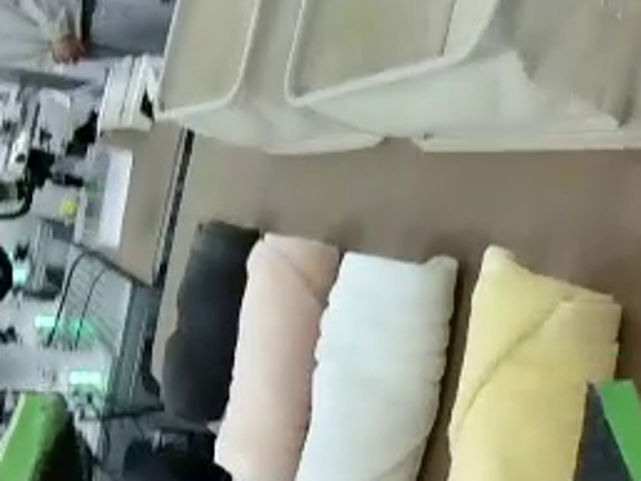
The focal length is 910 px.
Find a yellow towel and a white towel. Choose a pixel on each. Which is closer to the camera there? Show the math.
Yellow towel: pixel (539, 332), depth ≈ 42.7 cm
White towel: pixel (385, 320), depth ≈ 57.1 cm
Comparison: 42.7 < 57.1
Answer: yellow towel
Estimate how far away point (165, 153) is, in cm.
199.3
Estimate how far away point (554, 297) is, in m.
0.435
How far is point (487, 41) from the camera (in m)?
0.403
